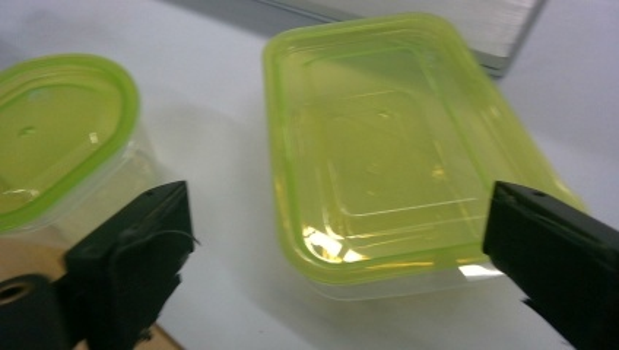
Depth comparison between the spot at pixel column 120, row 251 and the spot at pixel column 600, row 70: which is farther?
the spot at pixel column 600, row 70
Depth comparison between the spot at pixel column 158, row 91 and the spot at pixel column 75, row 191: which is farther?
the spot at pixel column 158, row 91
Depth comparison between the spot at pixel column 421, row 152 and the spot at pixel column 170, row 21: which is farther?
the spot at pixel column 170, row 21
Find the depth of the spot at pixel column 507, row 91. In cm, please.
21.7 cm
